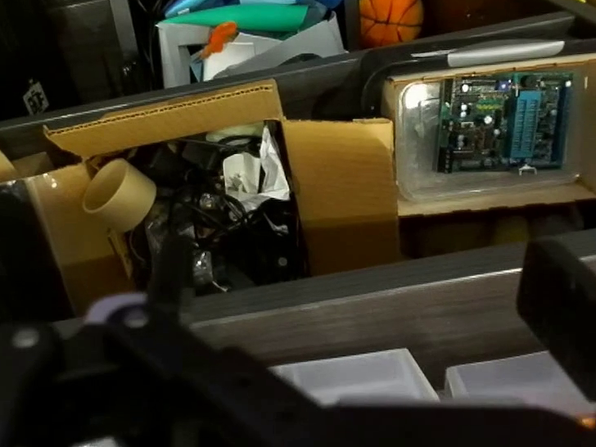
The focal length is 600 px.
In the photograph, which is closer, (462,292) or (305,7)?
(462,292)

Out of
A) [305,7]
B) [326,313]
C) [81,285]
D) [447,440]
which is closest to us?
[447,440]

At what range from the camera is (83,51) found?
1165 millimetres

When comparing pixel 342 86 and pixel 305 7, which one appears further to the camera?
pixel 305 7

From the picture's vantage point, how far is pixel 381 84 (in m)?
0.593

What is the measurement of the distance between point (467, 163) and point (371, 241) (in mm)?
123

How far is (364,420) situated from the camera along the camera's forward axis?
8.8cm

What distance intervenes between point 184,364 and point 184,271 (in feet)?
0.136

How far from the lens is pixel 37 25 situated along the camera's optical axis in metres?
1.071

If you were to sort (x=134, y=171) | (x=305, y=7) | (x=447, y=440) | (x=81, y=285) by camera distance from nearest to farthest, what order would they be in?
(x=447, y=440) < (x=134, y=171) < (x=81, y=285) < (x=305, y=7)

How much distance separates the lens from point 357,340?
1.209 feet

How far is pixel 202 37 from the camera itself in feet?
2.893

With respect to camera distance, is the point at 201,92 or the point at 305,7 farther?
the point at 305,7

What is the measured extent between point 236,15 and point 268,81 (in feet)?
1.120

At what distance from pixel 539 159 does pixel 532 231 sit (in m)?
0.073

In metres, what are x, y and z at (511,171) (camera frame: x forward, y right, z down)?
(0.621, 0.213, -0.053)

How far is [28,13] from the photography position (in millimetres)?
1042

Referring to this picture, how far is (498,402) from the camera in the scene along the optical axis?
361mm

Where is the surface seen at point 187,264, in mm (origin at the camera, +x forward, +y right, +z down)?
(140, -26, 10)

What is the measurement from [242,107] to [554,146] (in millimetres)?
310

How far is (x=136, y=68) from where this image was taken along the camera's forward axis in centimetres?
96.8

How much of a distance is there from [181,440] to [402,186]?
54.3 centimetres

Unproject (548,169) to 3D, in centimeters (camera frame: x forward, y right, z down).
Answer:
(62.2, 24.9, -5.5)
